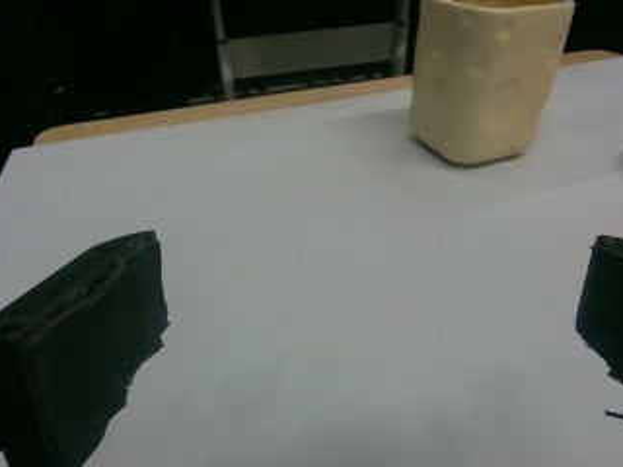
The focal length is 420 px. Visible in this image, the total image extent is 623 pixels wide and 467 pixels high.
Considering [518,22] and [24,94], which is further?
[24,94]

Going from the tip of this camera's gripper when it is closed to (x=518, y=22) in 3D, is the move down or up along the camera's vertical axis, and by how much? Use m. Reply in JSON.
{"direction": "up", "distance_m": 0.138}

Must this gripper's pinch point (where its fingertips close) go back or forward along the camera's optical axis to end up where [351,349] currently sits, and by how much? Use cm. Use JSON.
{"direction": "forward", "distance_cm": 7.8}

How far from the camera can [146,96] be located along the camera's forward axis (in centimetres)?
165.1

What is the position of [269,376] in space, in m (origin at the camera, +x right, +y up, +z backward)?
(-0.018, -0.061, -0.181)

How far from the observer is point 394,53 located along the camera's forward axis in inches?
70.74

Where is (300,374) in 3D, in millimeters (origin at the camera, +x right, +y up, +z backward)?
(-4, -60, -181)

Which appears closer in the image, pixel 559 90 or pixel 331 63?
pixel 559 90

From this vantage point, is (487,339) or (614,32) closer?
(487,339)

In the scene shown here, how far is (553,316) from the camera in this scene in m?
0.200

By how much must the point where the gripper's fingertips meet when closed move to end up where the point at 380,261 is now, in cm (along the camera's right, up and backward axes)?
(2.3, -0.9, -12.4)

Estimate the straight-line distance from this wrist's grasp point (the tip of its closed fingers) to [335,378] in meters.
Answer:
0.087

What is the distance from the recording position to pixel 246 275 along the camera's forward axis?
0.230m

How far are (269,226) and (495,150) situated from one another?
0.588 feet

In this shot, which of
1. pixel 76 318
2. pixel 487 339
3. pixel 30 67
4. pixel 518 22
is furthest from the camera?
pixel 30 67

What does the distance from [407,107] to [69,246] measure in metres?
0.317

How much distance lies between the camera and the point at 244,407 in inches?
6.69

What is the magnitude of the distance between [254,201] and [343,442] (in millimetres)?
172

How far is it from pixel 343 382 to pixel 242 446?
4.7cm

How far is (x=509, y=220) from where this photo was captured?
0.263 meters

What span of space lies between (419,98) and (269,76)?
1.539 metres

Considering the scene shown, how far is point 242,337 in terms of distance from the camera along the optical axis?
0.197 metres

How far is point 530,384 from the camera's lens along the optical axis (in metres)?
0.173

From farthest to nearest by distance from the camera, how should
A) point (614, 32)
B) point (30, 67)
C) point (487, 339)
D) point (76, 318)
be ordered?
1. point (30, 67)
2. point (614, 32)
3. point (487, 339)
4. point (76, 318)

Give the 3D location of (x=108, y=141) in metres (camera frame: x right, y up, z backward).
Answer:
(-0.174, 0.080, -0.368)

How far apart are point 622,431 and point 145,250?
18.3cm

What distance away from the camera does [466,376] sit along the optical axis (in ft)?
0.581
